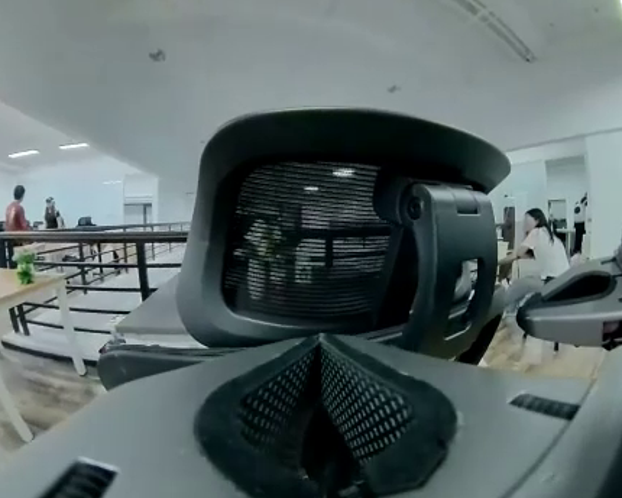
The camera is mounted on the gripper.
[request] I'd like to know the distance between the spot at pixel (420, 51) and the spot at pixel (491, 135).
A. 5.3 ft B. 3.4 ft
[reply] A
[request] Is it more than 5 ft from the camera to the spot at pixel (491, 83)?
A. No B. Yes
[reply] B
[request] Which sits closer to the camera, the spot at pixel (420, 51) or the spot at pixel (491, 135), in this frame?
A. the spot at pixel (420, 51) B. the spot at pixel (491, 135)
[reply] A
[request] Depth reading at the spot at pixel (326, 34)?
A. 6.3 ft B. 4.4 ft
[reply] A
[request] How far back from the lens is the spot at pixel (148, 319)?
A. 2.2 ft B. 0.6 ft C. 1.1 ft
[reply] A
